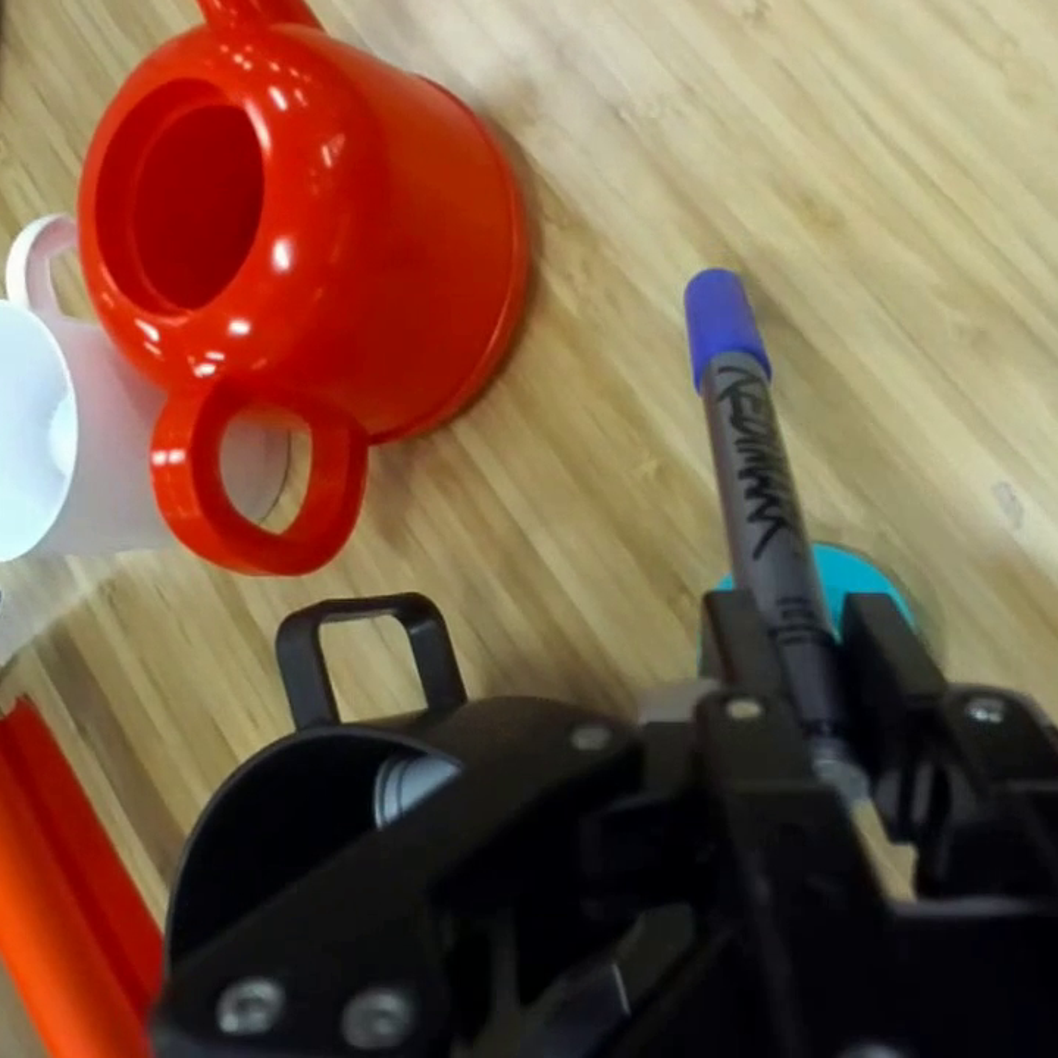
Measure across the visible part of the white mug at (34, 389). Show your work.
True span ~ 9.4 cm
Endpoints: (22, 231), (47, 553)
Span in the image = sqrt((47 - 22)**2 + (553 - 231)**2) = 323 px
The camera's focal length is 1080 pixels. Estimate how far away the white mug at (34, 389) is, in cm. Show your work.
Distance from the camera = focal length * true span / span in the image = 1080 * 9.4 / 323 = 31.4 cm
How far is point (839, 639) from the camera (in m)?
0.169
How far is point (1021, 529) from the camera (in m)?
0.256
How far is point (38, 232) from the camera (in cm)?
30.9
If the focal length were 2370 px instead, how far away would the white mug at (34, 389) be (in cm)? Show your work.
Distance from the camera = focal length * true span / span in the image = 2370 * 9.4 / 323 = 69.0 cm
